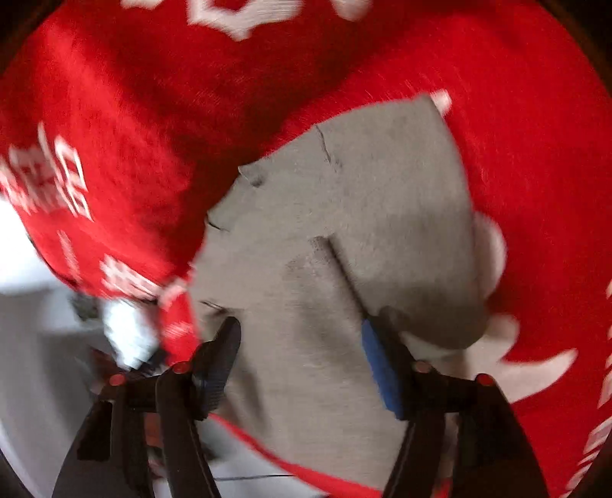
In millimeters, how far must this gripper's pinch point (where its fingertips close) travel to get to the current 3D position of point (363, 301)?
71

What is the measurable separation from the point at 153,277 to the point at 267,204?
480 millimetres

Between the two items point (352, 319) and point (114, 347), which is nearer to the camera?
point (352, 319)

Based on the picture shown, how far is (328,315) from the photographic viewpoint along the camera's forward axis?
206 millimetres

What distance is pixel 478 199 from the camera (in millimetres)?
121

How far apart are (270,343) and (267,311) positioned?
0.040 meters

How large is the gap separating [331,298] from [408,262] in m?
0.077

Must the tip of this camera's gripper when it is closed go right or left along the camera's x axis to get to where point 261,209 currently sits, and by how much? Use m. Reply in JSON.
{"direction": "left", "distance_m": 0.049}

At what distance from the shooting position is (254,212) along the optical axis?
0.943ft

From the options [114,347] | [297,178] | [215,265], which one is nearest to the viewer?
[297,178]

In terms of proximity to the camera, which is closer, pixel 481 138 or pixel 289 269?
pixel 481 138

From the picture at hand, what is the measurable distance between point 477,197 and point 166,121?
0.257 meters

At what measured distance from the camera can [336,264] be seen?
0.656ft

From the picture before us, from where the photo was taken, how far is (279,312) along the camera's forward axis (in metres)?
0.259

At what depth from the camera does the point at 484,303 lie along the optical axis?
11.7 centimetres

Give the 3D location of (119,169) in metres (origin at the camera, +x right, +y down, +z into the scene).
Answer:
(-0.208, -0.103, 0.195)

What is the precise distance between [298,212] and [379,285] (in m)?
0.111

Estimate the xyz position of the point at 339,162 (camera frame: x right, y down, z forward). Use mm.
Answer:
(33, -84, 192)

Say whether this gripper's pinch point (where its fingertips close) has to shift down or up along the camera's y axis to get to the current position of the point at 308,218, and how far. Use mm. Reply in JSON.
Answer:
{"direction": "up", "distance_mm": 76}

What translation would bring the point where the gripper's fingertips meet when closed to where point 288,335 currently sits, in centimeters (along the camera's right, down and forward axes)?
(-1.5, 4.5, 11.8)

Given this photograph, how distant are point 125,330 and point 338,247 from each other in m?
1.092

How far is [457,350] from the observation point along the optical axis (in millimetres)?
126

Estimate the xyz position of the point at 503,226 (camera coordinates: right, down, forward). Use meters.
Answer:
(0.130, -0.022, 0.110)

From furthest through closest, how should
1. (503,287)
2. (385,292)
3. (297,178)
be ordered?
(297,178) → (385,292) → (503,287)

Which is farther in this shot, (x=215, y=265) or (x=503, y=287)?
(x=215, y=265)

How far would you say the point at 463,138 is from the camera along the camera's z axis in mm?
122

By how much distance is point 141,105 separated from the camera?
0.449ft
